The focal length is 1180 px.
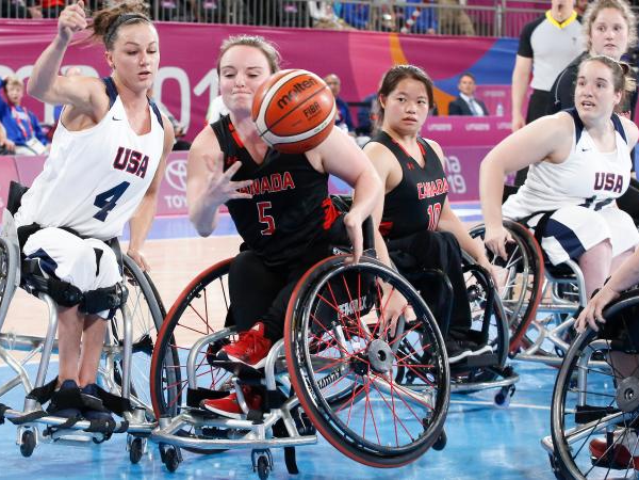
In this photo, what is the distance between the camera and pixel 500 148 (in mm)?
5054

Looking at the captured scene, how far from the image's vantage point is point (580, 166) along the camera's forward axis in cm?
522

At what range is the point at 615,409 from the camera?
3.73m

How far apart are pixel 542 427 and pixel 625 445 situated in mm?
734

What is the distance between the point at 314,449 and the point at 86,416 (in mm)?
895

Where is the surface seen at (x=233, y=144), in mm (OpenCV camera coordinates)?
(-291, -324, 3997)

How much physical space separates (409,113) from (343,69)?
33.7 ft

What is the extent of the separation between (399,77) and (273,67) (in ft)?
2.73

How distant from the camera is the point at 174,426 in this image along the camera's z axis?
12.8 ft

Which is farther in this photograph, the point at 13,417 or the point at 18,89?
the point at 18,89

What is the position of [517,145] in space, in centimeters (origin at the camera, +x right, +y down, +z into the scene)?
(85, -41, 509)

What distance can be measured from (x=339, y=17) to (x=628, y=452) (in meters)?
12.3

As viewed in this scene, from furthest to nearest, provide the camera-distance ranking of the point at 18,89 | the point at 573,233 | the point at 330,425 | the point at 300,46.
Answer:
the point at 300,46
the point at 18,89
the point at 573,233
the point at 330,425

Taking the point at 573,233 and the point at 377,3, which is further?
the point at 377,3

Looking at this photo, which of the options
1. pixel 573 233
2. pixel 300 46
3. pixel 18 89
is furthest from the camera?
pixel 300 46

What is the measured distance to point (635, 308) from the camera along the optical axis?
3618 millimetres

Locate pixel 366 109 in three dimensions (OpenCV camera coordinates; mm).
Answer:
(603, -1659, 14964)

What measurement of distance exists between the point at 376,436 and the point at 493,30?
13.4m

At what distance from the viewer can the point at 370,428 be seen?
463 cm

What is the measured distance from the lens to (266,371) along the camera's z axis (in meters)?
3.70

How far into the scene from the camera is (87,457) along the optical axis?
4196 millimetres

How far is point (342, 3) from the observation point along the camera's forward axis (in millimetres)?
15384

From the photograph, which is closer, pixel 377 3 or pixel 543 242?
pixel 543 242
